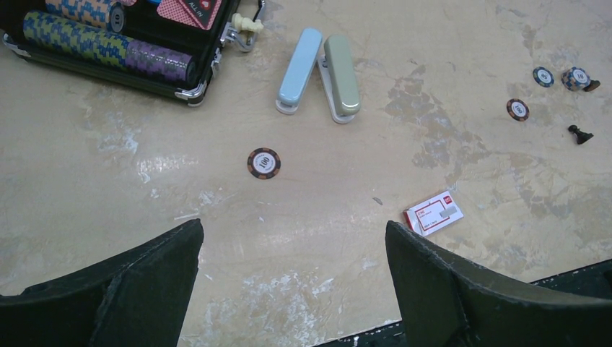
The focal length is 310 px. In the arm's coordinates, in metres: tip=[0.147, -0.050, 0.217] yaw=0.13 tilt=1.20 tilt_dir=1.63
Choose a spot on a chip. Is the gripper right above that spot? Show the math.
Chip: pixel (264, 159)
Going straight down, the gripper lands at: (267, 262)
Error right in the image ≈ -0.009 m
Error up in the image ≈ 0.120 m
Image right, in the arm's axes = (cos(yaw), sin(yaw)) = (cos(0.13), sin(0.13)) = (0.992, 0.130)
Image up, in the arm's axes = (-sin(yaw), cos(yaw)) = (-0.130, 0.992)
Move = error right * image right + error up * image up = -0.009 * (0.992, 0.130) + 0.120 * (-0.130, 0.992) = (-0.025, 0.118) m
Target = tip + move = (0.147, -0.050) + (-0.025, 0.118) = (0.122, 0.068) m
Length of the move = sqrt((-0.025)^2 + 0.118^2) = 0.121 m
Lined up (within 0.02 m)? 0.121 >= 0.02, so no
